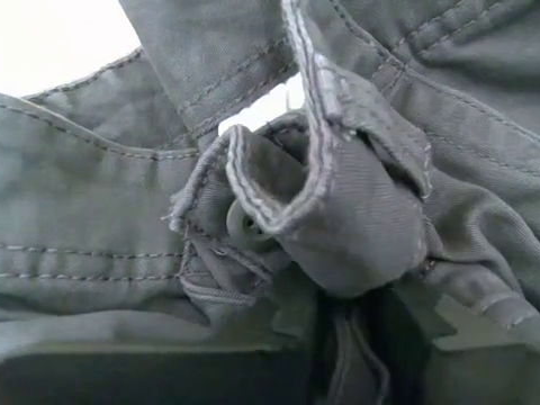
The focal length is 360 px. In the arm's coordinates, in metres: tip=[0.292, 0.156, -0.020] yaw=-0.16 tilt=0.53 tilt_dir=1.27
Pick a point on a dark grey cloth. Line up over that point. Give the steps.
Dark grey cloth: pixel (332, 214)
Spot straight below the gripper: (343, 263)
Offset right in the picture ≈ -0.010 m
Offset up in the picture ≈ 0.010 m
Picture right, in the arm's axes = (cos(yaw), sin(yaw)) = (cos(-0.16), sin(-0.16)) = (0.987, -0.159)
Picture up, in the arm's axes = (-sin(yaw), cos(yaw)) = (0.159, 0.987)
Move = offset right × picture right + offset up × picture up = -0.010 × (0.987, -0.159) + 0.010 × (0.159, 0.987) = (-0.008, 0.011) m
Target = tip + move = (0.292, 0.156) + (-0.008, 0.011) = (0.284, 0.167) m
Length of the move = √((-0.008)² + 0.011²) = 0.014 m
Lined up to begin with (within 0.02 m)? 0.014 < 0.02, so yes
